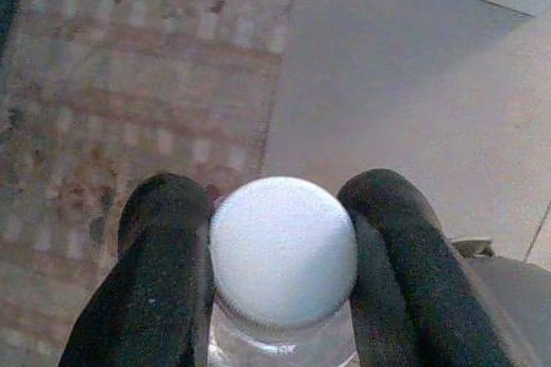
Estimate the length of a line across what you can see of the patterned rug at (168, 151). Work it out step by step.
True span ~ 38.7 cm
Endpoints: (4, 125), (259, 166)
Apparent span = sqrt((259 - 4)**2 + (166 - 125)**2) = 258 px
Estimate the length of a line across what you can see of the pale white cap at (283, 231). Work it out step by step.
True span ~ 2.6 cm
Endpoints: (283, 177), (283, 328)
Apparent span = 328 - 177 = 151 px
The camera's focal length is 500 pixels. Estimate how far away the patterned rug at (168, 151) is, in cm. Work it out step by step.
Depth = focal length * true span / apparent span = 500 * 38.7 / 258 = 75.0 cm
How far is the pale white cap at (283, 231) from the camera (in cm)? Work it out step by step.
Depth = focal length * true span / apparent span = 500 * 2.6 / 151 = 8.6 cm
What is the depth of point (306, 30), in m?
0.674
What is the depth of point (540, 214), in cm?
64.0
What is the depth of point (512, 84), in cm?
63.4
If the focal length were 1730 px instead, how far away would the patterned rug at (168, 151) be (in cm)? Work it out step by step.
Depth = focal length * true span / apparent span = 1730 * 38.7 / 258 = 259.5 cm
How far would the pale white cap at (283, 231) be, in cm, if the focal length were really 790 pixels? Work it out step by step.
Depth = focal length * true span / apparent span = 790 * 2.6 / 151 = 13.6 cm
